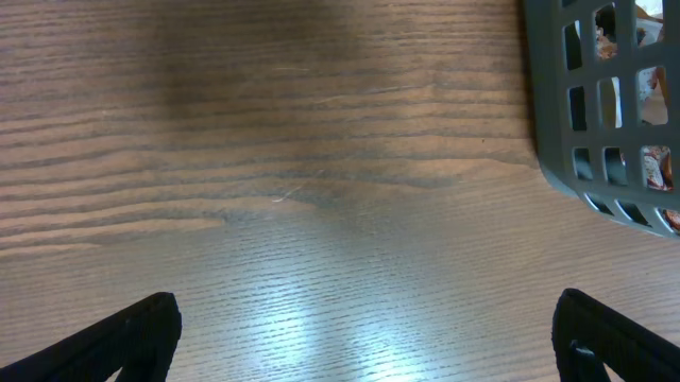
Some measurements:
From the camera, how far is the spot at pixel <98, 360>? Roughly 0.064 m.
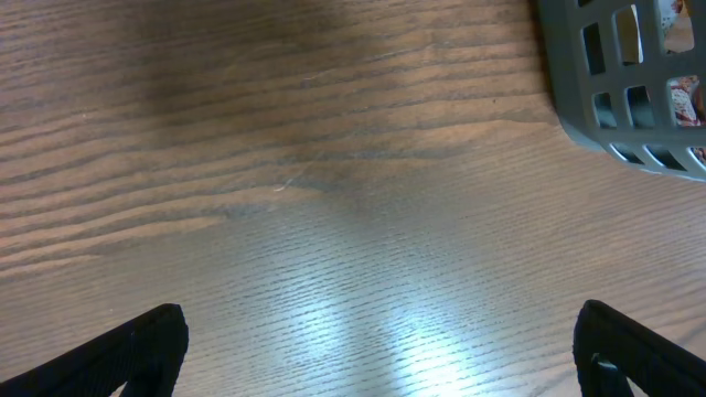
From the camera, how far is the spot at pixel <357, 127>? Roughly 0.225 m.
